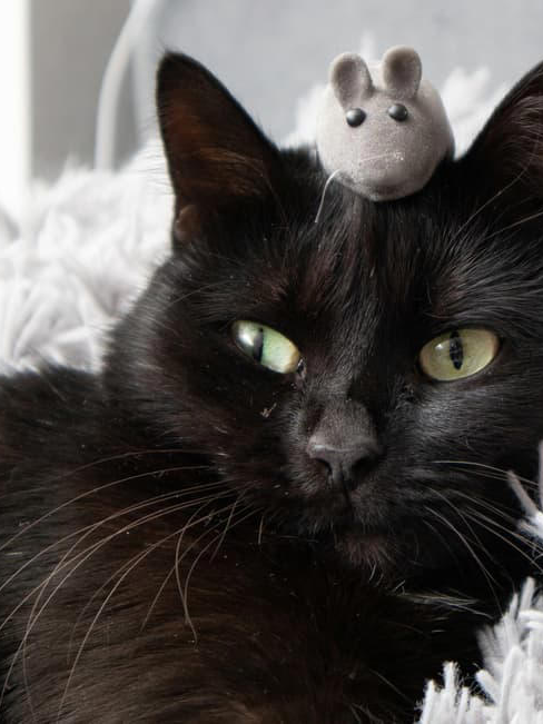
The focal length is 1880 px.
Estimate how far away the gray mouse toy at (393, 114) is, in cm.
38.4
